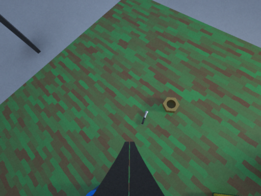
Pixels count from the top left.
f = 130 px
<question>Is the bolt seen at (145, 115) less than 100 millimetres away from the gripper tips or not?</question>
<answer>No.</answer>
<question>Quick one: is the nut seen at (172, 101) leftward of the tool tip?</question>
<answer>No.</answer>
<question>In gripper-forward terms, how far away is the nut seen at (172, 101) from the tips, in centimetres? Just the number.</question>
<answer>20.6</answer>
